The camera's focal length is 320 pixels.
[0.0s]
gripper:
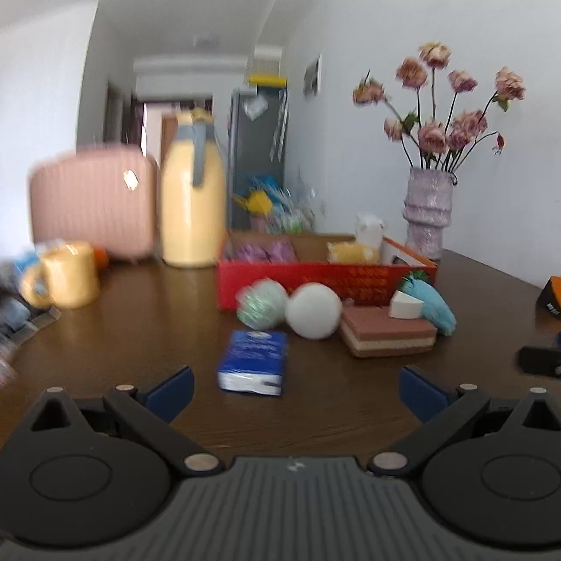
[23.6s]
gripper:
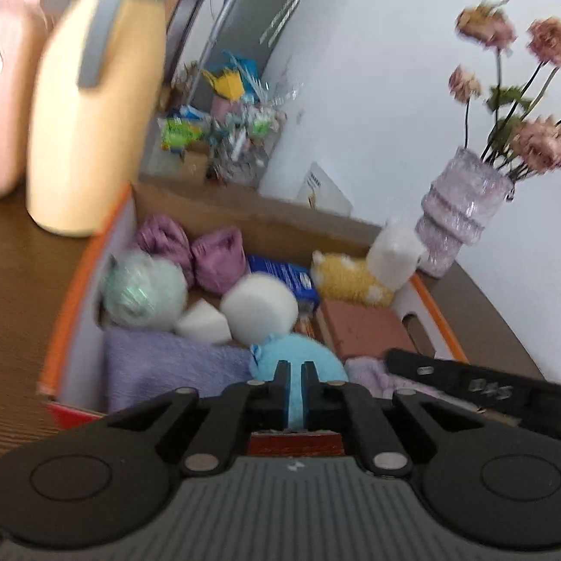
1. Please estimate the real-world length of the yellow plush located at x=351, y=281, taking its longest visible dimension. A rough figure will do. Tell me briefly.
It's 8 cm long.
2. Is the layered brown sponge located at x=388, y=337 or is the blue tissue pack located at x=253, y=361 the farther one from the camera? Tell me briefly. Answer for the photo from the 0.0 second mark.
I think the layered brown sponge.
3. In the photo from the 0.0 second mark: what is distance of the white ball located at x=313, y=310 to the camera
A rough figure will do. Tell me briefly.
The camera is 36 cm from the white ball located at x=313, y=310.
